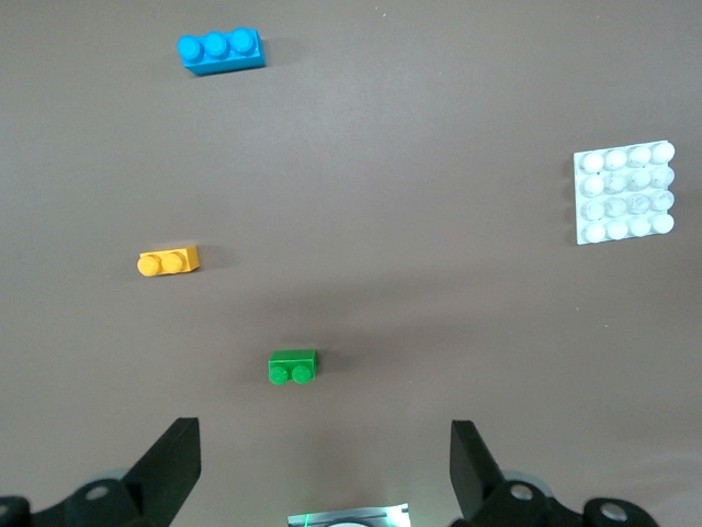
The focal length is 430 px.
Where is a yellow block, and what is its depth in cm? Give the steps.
Pixel: (169, 260)
Opposite edges: (137, 265), (199, 258)
Apparent size = √((199 − 137)² + (265 − 258)²) = 62 px
Actual size ≈ 7.7 cm
Distance = focal length × actual size / apparent size = 430 × 7.7 / 62 = 53.4 cm
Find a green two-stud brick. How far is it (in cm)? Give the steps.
Pixel: (293, 367)
Opposite edges: (267, 368), (316, 366)
Apparent size = √((316 − 267)² + (368 − 366)²) = 49 px
Actual size ≈ 6.5 cm
Distance = focal length × actual size / apparent size = 430 × 6.5 / 49 = 57.0 cm
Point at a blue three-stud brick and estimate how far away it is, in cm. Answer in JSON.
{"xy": [222, 52], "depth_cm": 50.2}
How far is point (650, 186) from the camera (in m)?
0.573
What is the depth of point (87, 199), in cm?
57.6
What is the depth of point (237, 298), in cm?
60.6
